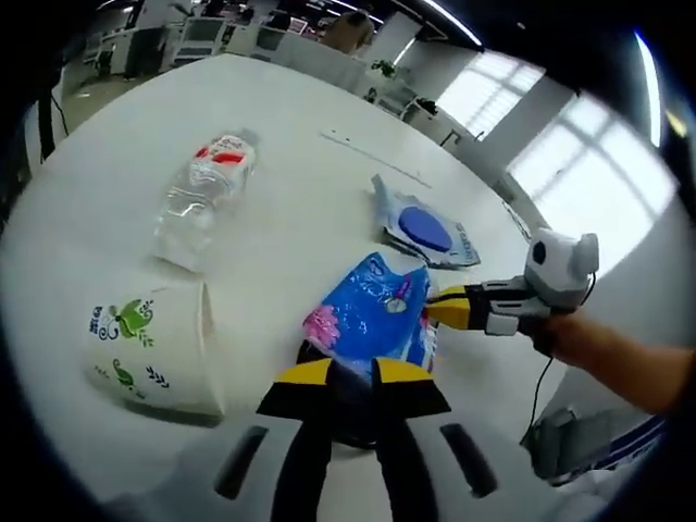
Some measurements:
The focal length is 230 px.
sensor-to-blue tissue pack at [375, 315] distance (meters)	0.152
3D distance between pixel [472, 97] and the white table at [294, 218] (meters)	4.187
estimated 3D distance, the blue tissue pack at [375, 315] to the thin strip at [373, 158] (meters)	0.374
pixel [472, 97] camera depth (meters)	2.744
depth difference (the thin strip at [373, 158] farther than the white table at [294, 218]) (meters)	0.204
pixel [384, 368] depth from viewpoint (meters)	0.097
